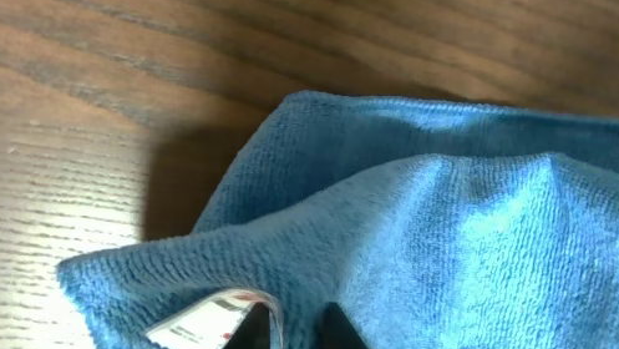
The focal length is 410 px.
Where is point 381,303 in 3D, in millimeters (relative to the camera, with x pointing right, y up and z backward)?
(27, -48, -151)

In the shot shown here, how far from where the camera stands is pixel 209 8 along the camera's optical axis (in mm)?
148

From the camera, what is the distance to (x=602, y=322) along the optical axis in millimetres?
174

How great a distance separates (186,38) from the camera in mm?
148

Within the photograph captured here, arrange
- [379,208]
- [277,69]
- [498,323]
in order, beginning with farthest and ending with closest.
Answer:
[498,323]
[277,69]
[379,208]

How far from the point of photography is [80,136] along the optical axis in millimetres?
146

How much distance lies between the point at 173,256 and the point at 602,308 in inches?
6.94

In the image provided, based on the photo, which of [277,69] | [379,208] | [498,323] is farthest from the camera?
[498,323]

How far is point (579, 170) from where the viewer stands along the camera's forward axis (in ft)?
0.560

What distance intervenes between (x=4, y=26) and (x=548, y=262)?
0.229m

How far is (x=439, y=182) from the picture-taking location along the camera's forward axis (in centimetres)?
16.2

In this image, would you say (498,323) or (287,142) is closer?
(287,142)

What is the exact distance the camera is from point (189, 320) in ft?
0.397

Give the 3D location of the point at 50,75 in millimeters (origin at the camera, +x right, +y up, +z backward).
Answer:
(-92, 35, -140)

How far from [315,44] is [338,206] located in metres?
0.069

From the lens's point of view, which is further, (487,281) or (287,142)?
(487,281)

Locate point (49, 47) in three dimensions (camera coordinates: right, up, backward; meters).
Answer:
(-0.092, 0.045, -0.138)

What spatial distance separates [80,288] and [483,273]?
15.5 centimetres

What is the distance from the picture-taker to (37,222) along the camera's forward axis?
14.8cm

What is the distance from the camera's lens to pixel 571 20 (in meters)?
0.183

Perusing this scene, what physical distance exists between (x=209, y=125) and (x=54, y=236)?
7.3 cm

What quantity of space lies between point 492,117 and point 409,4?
2.38 inches
